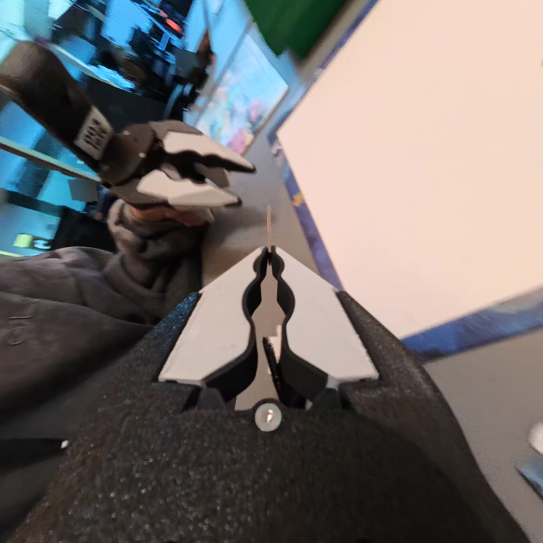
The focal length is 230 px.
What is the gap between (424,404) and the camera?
0.188 feet

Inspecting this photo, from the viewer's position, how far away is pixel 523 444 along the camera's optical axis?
0.091m

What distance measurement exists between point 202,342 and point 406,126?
19.3 cm

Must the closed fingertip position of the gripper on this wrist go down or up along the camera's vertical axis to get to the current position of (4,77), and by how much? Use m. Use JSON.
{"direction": "up", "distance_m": 0.114}

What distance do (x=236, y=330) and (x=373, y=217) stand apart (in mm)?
135

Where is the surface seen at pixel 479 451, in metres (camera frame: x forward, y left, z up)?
(0.099, -0.091, -0.079)

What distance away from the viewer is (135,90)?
357.2cm

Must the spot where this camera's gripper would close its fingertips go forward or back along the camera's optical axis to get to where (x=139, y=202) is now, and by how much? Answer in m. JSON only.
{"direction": "forward", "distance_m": 0.056}

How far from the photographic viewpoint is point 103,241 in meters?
1.768

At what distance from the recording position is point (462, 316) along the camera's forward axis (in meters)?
0.115

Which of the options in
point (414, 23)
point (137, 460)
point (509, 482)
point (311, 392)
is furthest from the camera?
point (414, 23)

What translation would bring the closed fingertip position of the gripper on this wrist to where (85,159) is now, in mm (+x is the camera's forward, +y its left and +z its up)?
(69, 179, 93)

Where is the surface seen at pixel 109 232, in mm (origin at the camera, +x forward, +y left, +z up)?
(1817, 1293, 308)

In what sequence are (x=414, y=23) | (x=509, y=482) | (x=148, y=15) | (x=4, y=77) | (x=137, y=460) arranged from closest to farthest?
1. (x=137, y=460)
2. (x=509, y=482)
3. (x=4, y=77)
4. (x=414, y=23)
5. (x=148, y=15)

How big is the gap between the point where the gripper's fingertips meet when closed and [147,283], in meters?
0.300

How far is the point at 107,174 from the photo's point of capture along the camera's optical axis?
22.4cm

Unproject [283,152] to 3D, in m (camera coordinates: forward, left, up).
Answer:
(0.267, -0.014, 0.140)

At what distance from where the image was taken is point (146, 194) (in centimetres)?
20.8

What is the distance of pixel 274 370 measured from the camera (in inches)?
7.40

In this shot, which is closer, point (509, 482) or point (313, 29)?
point (509, 482)

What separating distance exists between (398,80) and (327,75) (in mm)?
96

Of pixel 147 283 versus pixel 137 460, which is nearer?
pixel 137 460

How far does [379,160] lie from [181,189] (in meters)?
0.162

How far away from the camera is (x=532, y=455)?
8.9cm

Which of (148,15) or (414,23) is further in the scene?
(148,15)

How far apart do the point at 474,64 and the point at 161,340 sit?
227 mm

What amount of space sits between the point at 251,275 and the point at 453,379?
111mm
